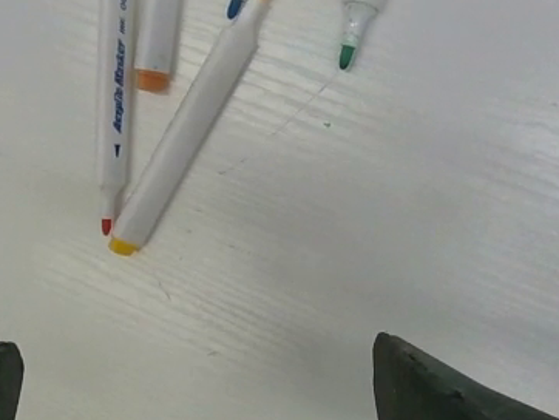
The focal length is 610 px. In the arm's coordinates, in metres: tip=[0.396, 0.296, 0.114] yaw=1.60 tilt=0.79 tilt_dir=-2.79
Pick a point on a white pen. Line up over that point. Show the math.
White pen: pixel (235, 45)
Where the gripper would land: (271, 294)
Offset right in the picture ≈ -0.011 m
Offset up in the picture ≈ 0.089 m
Picture right, in the arm's axes = (cos(yaw), sin(yaw)) = (cos(1.60), sin(1.60)) = (-0.029, 1.000)
Picture up, in the arm's axes = (-sin(yaw), cos(yaw)) = (-1.000, -0.029)
Move = offset right · picture right + offset up · picture up = -0.011 · (-0.029, 1.000) + 0.089 · (-1.000, -0.029) = (-0.089, -0.014) m
New position = tip + move = (0.396, 0.296) + (-0.089, -0.014) = (0.307, 0.282) m
Length of the move = √((-0.089)² + (-0.014)²) = 0.090 m
Already lined up (within 0.02 m)? 0.090 ≥ 0.02, so no
